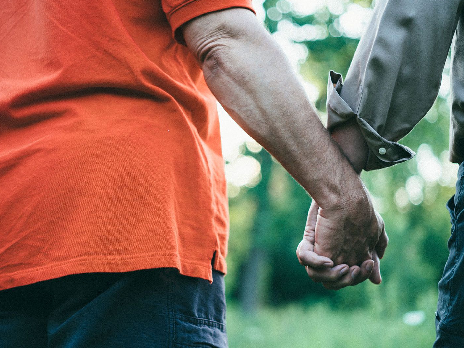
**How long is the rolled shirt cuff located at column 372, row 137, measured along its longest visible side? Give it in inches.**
6.4 inches

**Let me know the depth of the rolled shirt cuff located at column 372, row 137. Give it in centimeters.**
114.4 centimeters

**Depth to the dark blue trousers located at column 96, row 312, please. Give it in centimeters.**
91.0 centimeters

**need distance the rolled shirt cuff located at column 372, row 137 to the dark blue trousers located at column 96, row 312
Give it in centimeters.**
51.7 centimeters

